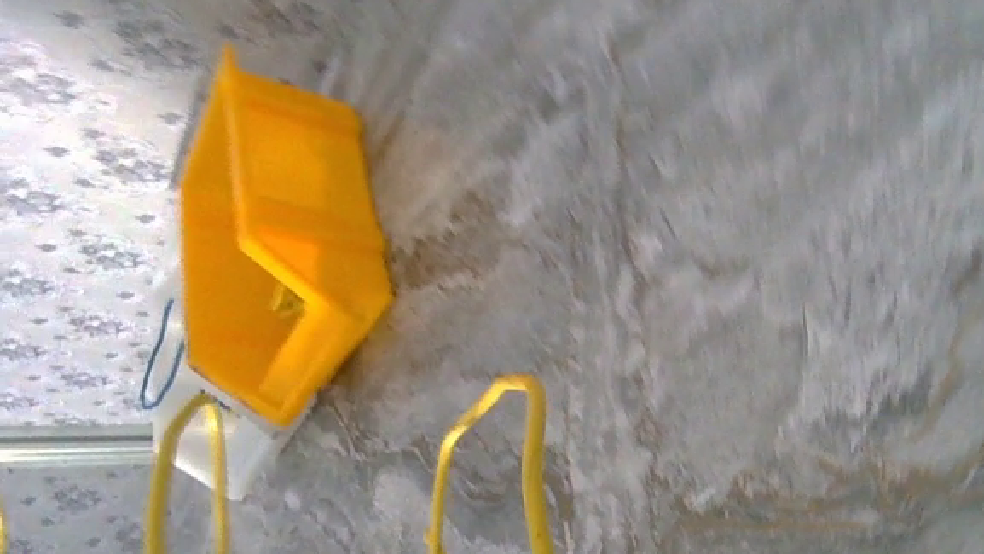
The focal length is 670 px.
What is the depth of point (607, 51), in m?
0.234
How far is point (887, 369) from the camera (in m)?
0.153
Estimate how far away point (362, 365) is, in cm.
38.4
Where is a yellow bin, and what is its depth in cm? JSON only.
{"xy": [285, 280], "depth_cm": 31.6}
